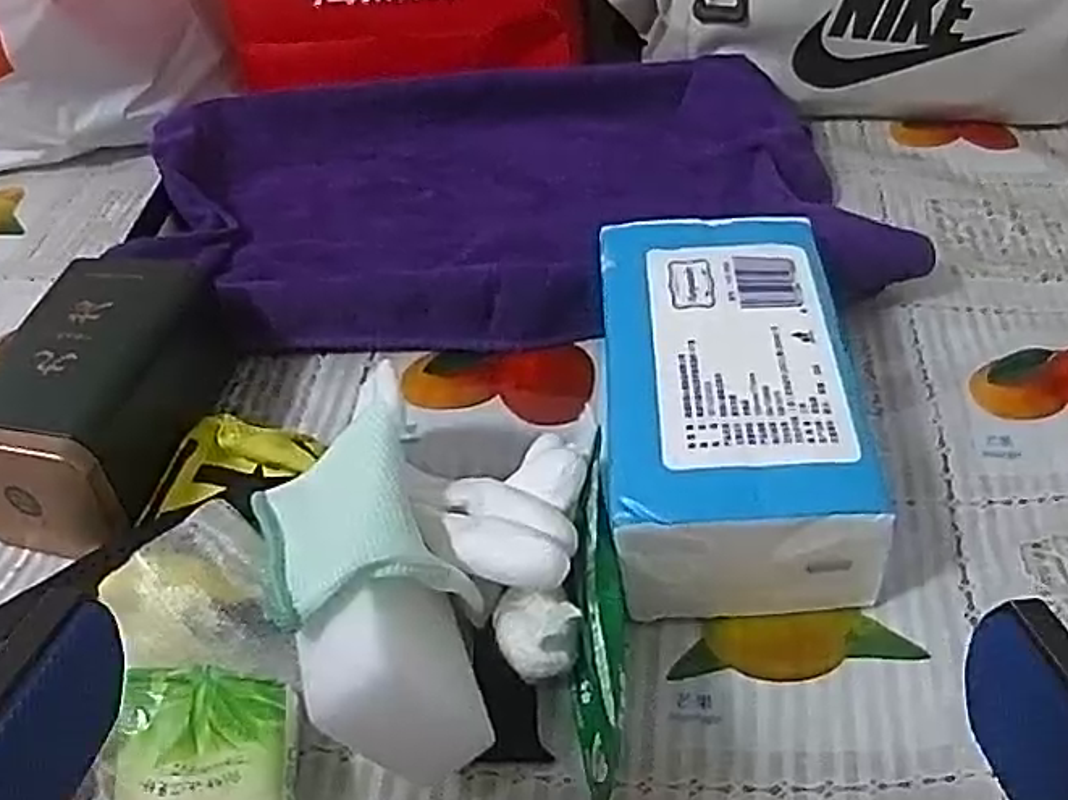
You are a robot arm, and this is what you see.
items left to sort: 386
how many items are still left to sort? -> 386 items
Estimate how far from the lens the green tissue pack @ (x=201, y=794) is. -> About 10.1 inches.
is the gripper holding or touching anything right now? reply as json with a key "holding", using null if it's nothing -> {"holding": null}
What gripper opening do I need for the blue tissue box @ (x=734, y=412)? -> About 3.6 inches.
Based on this photo, what's the distance between the green tissue pack @ (x=201, y=794) and the blue tissue box @ (x=734, y=412)? -> About 8.2 inches.
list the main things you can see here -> a purple cloth, a blue and white pack, a dark tin-like box, a mint cloth over a white object, some white lumpy items, green packs, a yellow and black wrapper, and a few bags including a nike one.
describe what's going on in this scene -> a bunch of household items are spread over a tablecloth printed with fruit, with a gripper's two blue-tipped jaws open at the bottom corners. a folded cloth lies across the middle, with packs, a dark tin and a pile of small things in front of it. some bags stand along the back.
